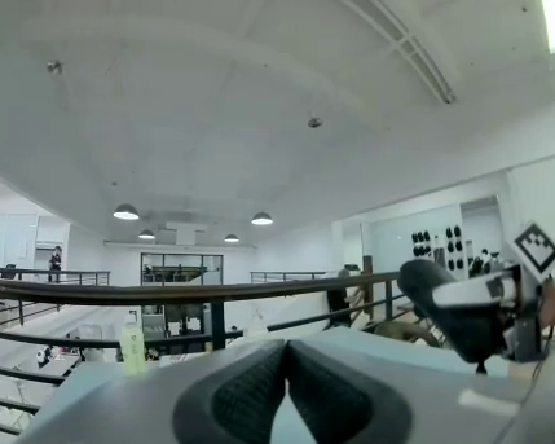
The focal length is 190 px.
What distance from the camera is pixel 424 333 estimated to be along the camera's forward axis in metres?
1.057

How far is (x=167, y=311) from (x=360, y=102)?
9.051 meters

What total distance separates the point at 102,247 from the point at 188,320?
4.359m

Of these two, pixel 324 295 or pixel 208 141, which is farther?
pixel 208 141

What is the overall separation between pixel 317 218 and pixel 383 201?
1.751 meters

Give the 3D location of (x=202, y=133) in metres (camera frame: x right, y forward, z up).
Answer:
(-1.413, 3.493, 1.686)

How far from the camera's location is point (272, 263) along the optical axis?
6.513 m

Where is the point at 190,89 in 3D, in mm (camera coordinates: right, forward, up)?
(-1274, 2540, 1977)

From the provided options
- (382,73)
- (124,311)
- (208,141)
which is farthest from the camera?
(124,311)

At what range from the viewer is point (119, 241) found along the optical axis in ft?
19.740

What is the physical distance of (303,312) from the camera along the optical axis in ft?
8.914

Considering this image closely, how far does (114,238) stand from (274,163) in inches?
249.00

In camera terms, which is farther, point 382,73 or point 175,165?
point 175,165

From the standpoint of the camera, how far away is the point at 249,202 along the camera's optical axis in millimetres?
6311

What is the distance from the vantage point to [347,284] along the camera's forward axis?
1.210 meters

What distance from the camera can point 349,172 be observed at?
158.20 inches

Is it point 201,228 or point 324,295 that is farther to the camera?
point 201,228

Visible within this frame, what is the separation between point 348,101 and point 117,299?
356.6 centimetres

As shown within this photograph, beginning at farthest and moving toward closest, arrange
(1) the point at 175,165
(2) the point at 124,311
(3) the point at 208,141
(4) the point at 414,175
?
(2) the point at 124,311
(1) the point at 175,165
(3) the point at 208,141
(4) the point at 414,175

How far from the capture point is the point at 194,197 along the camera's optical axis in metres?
5.742

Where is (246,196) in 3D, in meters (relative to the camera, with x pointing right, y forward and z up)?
(-0.943, 5.951, 0.796)

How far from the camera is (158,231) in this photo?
6589 mm

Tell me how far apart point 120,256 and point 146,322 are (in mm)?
2766
